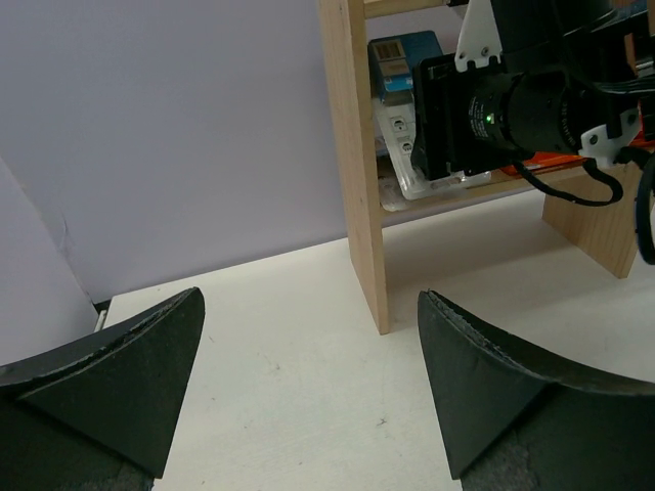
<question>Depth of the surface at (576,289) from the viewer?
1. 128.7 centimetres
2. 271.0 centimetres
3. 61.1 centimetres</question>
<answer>3.</answer>
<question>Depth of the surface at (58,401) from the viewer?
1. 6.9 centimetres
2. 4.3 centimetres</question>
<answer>1.</answer>
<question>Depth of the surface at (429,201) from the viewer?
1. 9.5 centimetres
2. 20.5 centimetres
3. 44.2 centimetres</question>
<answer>3.</answer>
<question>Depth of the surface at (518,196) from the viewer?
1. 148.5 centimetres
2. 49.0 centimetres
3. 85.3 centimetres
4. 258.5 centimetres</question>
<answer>3.</answer>
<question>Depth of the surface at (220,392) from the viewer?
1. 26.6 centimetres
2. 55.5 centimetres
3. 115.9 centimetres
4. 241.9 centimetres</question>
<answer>2.</answer>
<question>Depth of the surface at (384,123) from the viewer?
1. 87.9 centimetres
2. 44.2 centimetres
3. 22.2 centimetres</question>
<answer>2.</answer>
